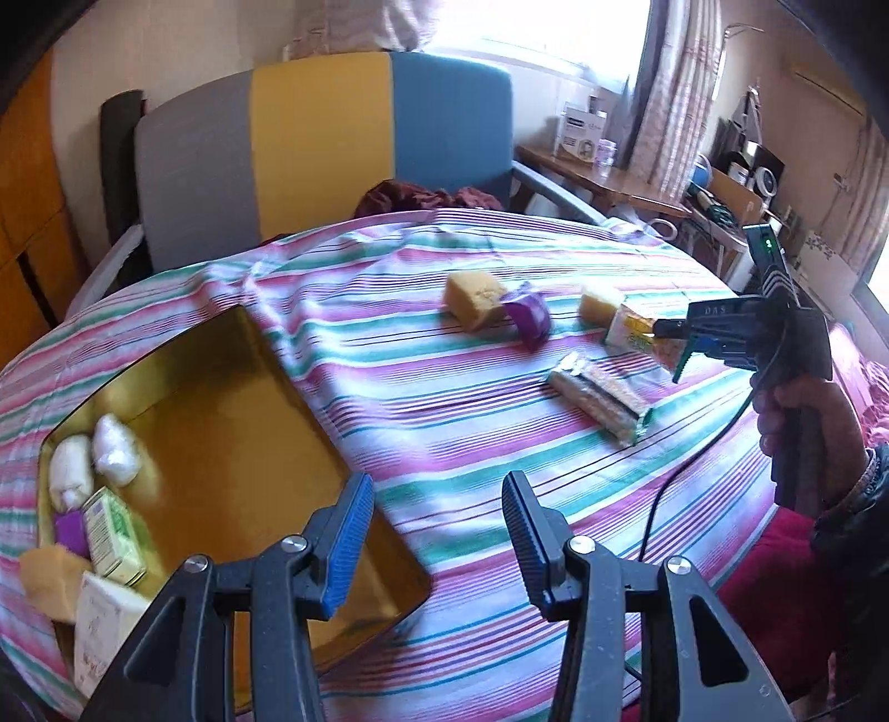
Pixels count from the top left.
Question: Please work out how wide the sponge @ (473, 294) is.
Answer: 2.3 in

